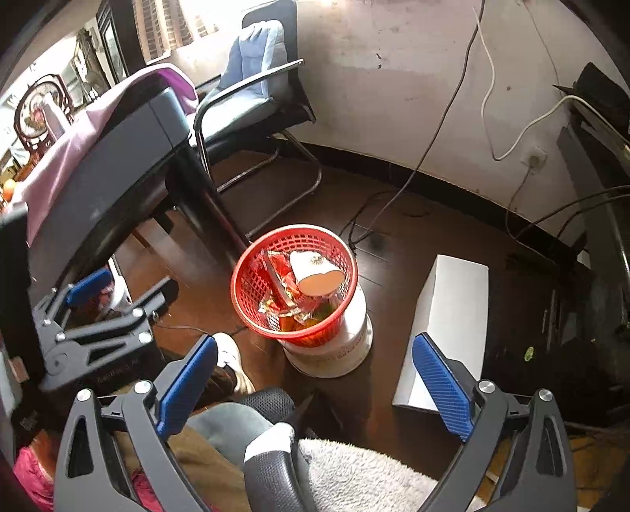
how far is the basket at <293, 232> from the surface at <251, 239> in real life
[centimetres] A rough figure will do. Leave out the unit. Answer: 61
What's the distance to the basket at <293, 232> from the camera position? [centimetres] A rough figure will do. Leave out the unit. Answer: 44
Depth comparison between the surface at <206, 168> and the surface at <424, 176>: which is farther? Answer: surface at <424, 176>
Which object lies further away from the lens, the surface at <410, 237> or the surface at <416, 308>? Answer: surface at <410, 237>
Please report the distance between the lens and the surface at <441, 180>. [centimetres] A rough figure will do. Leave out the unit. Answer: 86
